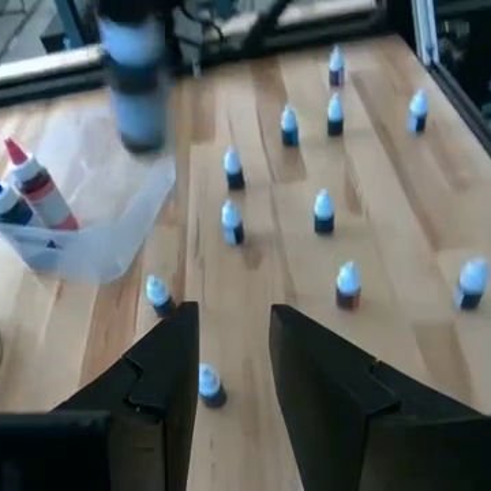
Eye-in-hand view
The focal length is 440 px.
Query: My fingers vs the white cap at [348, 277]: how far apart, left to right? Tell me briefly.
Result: 0.105 m right, roughly.
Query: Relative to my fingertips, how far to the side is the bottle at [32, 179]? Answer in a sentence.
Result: I'd say 0.179 m left.
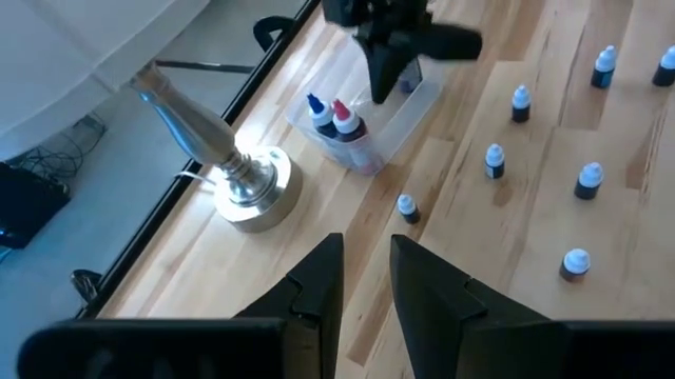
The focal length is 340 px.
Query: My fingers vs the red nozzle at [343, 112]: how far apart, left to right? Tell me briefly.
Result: 0.008 m left, roughly.
